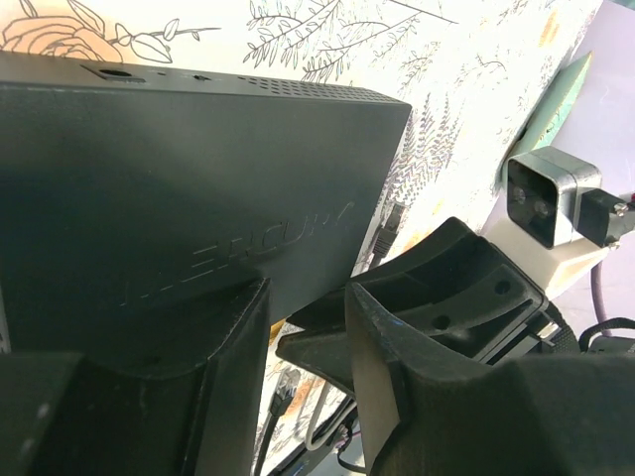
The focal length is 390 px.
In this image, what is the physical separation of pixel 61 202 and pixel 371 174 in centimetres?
13.5

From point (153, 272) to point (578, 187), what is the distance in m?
0.184

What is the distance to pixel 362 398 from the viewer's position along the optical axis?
0.322 ft

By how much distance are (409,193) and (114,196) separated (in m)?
0.252

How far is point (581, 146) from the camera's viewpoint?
61.1 centimetres

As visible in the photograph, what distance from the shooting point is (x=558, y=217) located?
184 millimetres

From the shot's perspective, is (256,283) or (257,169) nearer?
(257,169)

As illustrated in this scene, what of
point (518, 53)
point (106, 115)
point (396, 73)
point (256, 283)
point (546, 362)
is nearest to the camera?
point (546, 362)

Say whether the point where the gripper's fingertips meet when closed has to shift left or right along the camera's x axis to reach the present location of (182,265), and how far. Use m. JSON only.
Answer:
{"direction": "left", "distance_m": 0.035}

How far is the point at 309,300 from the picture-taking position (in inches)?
7.91

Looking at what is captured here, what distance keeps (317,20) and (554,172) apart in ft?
0.427

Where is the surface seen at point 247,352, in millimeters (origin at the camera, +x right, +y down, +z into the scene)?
(-15, 27, 96)

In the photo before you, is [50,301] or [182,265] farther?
[182,265]

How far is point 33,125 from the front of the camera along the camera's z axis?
65 millimetres

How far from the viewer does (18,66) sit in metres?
0.069

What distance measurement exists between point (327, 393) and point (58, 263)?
360 mm

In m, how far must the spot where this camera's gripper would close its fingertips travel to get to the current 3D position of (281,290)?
0.020

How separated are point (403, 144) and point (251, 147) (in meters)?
0.165

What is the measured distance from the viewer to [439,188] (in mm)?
361

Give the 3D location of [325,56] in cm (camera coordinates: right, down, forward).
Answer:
(0.6, -7.3, 15.3)

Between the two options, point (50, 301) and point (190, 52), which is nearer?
point (50, 301)

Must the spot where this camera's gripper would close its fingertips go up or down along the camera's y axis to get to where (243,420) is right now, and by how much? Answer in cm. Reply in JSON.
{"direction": "down", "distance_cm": 2.4}

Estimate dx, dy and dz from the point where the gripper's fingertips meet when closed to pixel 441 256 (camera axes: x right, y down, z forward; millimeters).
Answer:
(75, -10, 70)

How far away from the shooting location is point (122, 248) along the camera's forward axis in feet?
0.298

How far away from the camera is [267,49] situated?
0.424 feet

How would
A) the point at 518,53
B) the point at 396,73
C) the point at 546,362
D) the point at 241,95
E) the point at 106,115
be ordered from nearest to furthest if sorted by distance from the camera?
the point at 546,362, the point at 106,115, the point at 241,95, the point at 396,73, the point at 518,53

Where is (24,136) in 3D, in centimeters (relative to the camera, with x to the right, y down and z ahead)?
(-4.8, -1.8, 6.5)
